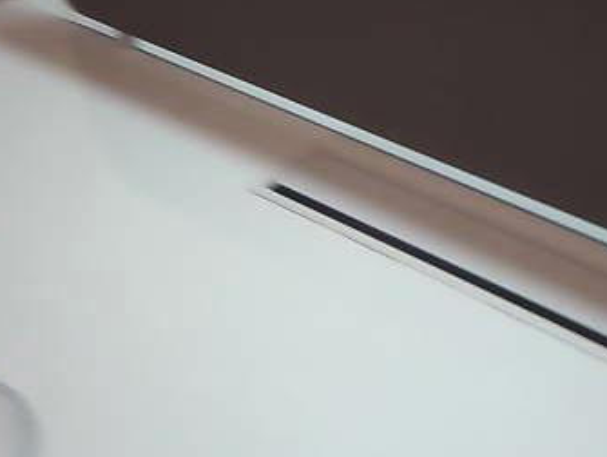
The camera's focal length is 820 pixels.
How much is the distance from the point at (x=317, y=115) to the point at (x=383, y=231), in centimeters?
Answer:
Roughly 22.2 cm
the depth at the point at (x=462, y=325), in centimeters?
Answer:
Roughly 64.5 cm
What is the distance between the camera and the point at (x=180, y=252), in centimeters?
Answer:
Roughly 69.5 cm
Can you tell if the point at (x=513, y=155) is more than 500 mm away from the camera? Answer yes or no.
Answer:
Yes
